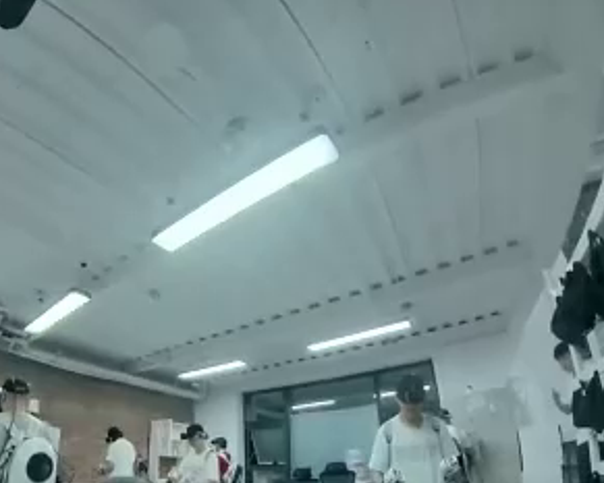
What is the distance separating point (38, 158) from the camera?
1.579 meters

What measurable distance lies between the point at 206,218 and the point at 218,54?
2.841 feet

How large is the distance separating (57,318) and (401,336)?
15.197 feet

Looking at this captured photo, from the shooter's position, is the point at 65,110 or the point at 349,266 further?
the point at 349,266

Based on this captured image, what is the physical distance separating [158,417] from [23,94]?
5.152 meters

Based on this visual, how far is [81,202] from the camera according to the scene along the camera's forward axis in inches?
76.12

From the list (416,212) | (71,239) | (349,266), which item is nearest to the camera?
(71,239)

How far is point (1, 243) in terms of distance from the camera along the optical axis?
6.332ft

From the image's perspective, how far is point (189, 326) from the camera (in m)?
3.728

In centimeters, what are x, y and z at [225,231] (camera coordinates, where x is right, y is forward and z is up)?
(-59.3, 250.2, 9.7)

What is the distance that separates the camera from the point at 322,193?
238.0 centimetres

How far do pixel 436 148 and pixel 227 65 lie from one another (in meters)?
1.384

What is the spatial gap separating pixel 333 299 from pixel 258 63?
2626 millimetres

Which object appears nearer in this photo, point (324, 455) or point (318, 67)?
point (318, 67)

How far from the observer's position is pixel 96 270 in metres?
2.520

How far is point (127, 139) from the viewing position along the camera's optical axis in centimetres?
171.3

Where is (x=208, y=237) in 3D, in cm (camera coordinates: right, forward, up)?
(-73.7, 251.6, 5.4)

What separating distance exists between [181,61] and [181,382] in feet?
15.733

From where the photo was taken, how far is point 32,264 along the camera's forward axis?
222.0 cm

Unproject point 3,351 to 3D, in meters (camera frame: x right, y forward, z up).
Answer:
(-3.847, 2.683, -1.212)

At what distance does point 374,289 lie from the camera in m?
3.562

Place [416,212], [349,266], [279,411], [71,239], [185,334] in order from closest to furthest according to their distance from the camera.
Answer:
1. [71,239]
2. [416,212]
3. [349,266]
4. [185,334]
5. [279,411]

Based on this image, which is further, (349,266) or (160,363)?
(160,363)
